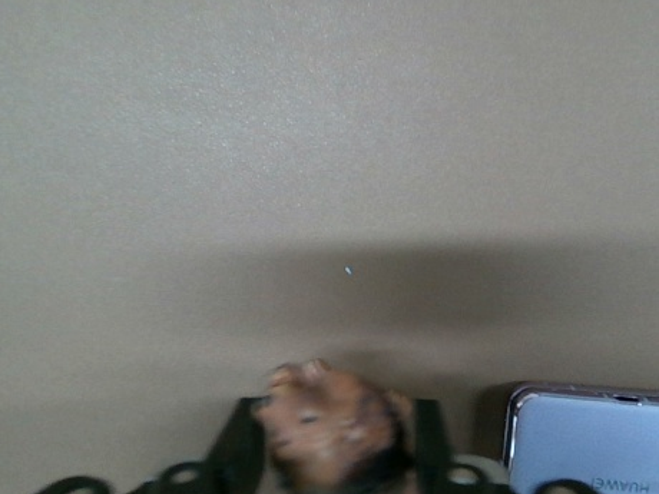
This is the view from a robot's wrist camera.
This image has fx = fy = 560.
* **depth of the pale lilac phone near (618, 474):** 190 mm
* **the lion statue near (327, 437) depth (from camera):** 140 mm
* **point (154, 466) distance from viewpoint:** 209 mm
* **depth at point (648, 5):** 180 mm
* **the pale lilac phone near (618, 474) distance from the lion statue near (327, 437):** 118 mm
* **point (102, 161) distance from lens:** 198 mm
